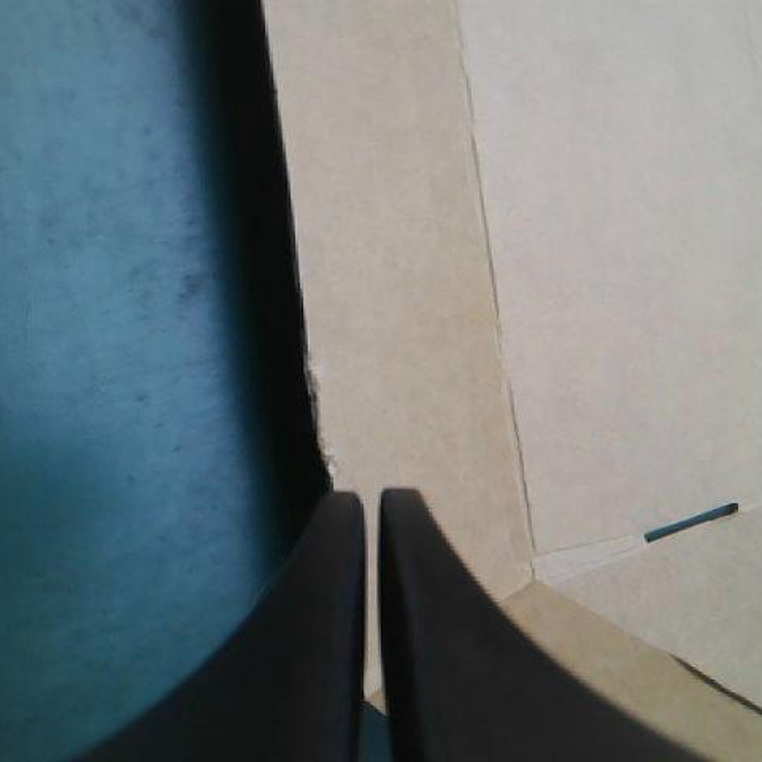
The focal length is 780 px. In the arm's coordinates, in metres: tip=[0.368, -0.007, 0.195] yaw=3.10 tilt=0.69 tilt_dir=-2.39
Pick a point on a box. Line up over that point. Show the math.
Box: pixel (627, 286)
Where the gripper would land: (162, 496)
Error right in the image ≈ 0.189 m
Error up in the image ≈ 0.073 m
Image right, in the arm's axes = (cos(yaw), sin(yaw)) = (cos(3.10), sin(3.10)) = (-0.999, 0.042)
Image up, in the arm's axes = (-sin(yaw), cos(yaw)) = (-0.042, -0.999)
Move = error right × image right + error up × image up = 0.189 × (-0.999, 0.042) + 0.073 × (-0.042, -0.999) = (-0.192, -0.065) m
Goal = tip + move = (0.368, -0.007) + (-0.192, -0.065) = (0.176, -0.072) m
Distance to move = √((-0.192)² + (-0.065)²) = 0.203 m
Lined up before moving (within 0.02 m)? 0.203 ≥ 0.02, so no
